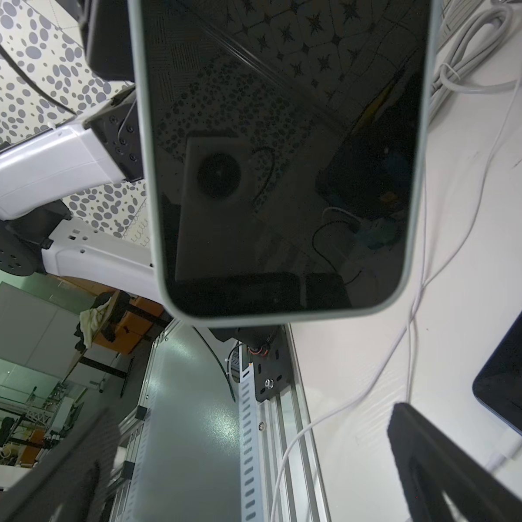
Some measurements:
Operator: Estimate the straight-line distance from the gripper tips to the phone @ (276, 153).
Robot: It measures 7.8 cm.
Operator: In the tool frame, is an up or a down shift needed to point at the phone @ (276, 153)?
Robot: The gripper should go up.
